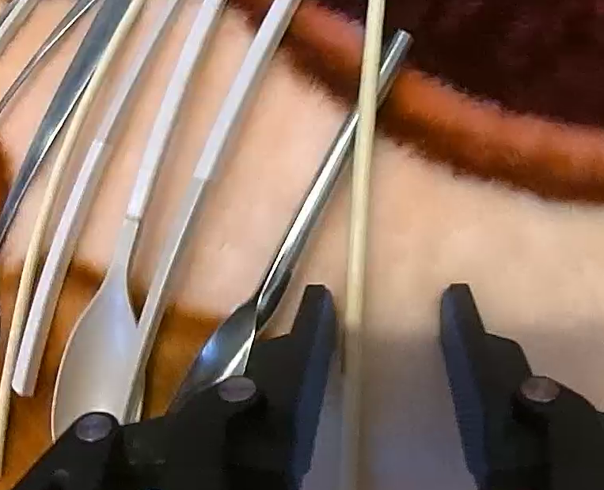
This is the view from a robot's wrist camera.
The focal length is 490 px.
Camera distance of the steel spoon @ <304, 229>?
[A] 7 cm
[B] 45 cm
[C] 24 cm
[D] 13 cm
D
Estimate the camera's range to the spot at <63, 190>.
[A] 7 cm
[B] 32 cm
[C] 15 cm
C
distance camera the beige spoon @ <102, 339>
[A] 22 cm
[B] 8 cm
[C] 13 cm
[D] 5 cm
C
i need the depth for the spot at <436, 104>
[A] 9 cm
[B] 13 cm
B
